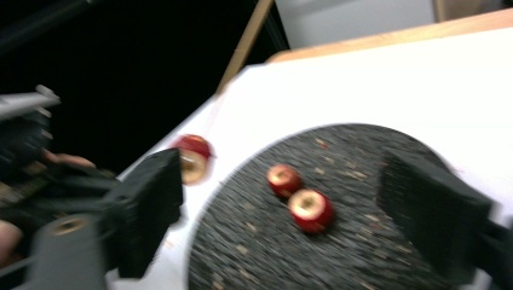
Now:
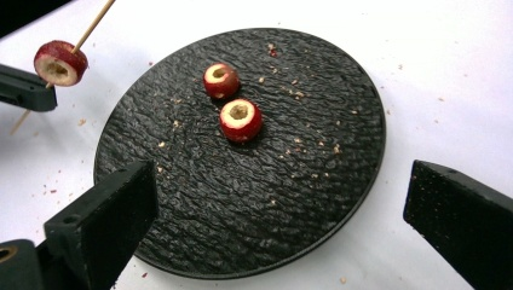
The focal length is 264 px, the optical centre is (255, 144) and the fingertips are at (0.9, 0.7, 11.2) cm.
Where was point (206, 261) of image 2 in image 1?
out of view
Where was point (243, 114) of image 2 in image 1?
[312, 204]
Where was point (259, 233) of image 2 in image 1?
out of view
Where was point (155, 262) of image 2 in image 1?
out of view
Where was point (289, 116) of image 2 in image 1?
[359, 198]
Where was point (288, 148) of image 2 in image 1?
[367, 228]
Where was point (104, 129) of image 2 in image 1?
[192, 245]
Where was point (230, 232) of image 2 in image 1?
out of view
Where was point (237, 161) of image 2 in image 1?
[318, 251]
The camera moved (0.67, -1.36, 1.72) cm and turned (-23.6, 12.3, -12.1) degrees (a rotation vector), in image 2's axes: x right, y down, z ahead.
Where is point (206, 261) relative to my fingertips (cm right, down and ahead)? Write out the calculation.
In image 1: out of view, so can't triangulate
Depth by eye: about 14.3 cm
Right of the camera = (x - centre x) * depth / focal length = (206 - 255) * 14.3 / 264 = -2.7 cm
Down from the camera = (y - centre y) * depth / focal length = (261 - 144) * 14.3 / 264 = 6.3 cm
Offset = (right, down, depth) - fingertips = (-2.7, 6.3, 14.3) - (0.9, 0.7, 11.2) = (-3.6, 5.6, 3.1) cm
Is that point where the fingertips would close? no
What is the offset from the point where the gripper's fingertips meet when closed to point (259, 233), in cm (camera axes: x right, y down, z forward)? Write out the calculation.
In image 1: out of view, so can't triangulate
Depth by eye: about 14.9 cm
Right of the camera = (x - centre x) * depth / focal length = (259 - 255) * 14.9 / 264 = 0.2 cm
Down from the camera = (y - centre y) * depth / focal length = (233 - 144) * 14.9 / 264 = 5.0 cm
Offset = (right, down, depth) - fingertips = (0.2, 5.0, 14.9) - (0.9, 0.7, 11.2) = (-0.7, 4.3, 3.7) cm
Is that point where the fingertips would close? no
